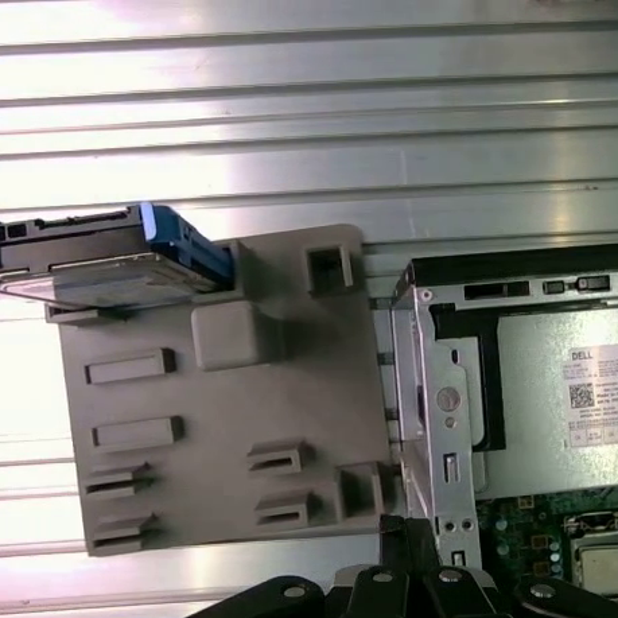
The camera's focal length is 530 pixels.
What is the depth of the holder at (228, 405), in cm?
36.7
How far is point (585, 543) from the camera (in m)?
0.36
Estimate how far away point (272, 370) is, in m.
0.37
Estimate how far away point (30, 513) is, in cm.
37.2
